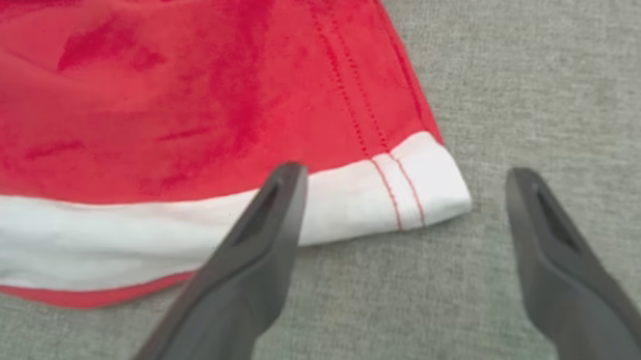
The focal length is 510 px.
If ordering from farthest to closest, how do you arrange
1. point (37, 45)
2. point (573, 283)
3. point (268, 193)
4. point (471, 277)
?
point (37, 45)
point (471, 277)
point (268, 193)
point (573, 283)

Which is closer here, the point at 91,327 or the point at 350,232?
the point at 350,232

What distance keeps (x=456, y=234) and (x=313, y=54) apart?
0.06 metres

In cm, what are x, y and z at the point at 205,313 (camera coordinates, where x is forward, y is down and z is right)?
(7.7, 1.9, -1.6)

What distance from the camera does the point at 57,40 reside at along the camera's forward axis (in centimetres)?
16.5

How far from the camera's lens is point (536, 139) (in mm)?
124

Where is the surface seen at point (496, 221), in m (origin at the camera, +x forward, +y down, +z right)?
(0.120, 0.010, 0.043)

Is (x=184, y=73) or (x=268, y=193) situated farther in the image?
(x=184, y=73)

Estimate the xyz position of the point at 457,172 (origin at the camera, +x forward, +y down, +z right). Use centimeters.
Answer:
(11.5, -0.2, 3.1)

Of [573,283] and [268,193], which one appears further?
[268,193]

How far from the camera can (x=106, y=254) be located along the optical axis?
0.14 metres

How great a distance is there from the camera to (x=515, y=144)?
125 millimetres

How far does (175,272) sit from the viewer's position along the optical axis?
0.14 metres

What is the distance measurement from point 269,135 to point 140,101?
3.4cm

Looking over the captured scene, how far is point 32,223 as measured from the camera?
5.43 inches

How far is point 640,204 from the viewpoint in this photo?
112 millimetres

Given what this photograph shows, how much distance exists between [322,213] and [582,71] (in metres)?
0.08

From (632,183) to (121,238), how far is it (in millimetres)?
125

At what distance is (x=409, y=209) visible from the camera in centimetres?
11.5

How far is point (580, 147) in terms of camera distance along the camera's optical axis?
0.395 ft

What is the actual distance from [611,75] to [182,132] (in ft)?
0.38

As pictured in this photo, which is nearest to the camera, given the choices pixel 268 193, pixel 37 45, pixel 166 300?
pixel 268 193
